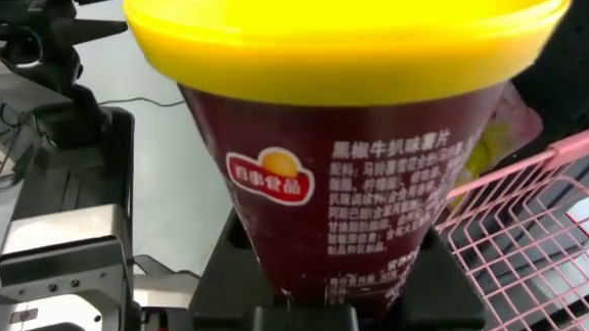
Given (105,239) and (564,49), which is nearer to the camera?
(564,49)

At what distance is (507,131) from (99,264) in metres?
0.504

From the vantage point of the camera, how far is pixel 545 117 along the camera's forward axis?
33.6 cm

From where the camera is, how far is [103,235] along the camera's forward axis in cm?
43.6

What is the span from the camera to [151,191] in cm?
109.2

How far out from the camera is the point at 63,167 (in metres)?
0.498

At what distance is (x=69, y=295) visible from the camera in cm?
41.0

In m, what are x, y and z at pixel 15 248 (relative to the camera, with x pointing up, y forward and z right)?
(-0.103, 0.414, -0.345)

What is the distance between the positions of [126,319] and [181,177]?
0.738 metres

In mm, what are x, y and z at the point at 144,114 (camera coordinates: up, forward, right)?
(203, 1338, -598)

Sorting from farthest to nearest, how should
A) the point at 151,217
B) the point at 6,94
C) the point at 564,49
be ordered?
the point at 151,217 > the point at 6,94 > the point at 564,49

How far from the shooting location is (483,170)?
36.2 centimetres

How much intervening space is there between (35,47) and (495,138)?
1.707ft

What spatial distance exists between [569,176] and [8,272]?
0.634m

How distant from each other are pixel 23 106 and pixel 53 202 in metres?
0.136

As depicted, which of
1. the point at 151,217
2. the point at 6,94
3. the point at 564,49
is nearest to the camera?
the point at 564,49

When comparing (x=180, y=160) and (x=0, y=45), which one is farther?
(x=180, y=160)

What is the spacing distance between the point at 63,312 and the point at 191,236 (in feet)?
1.924

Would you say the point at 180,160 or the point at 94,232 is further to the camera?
the point at 180,160

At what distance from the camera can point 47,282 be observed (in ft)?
1.378

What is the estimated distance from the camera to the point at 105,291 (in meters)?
0.419

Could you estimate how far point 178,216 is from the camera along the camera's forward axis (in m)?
1.024

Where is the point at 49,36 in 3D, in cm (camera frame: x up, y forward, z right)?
(14.6, 37.4, -27.7)
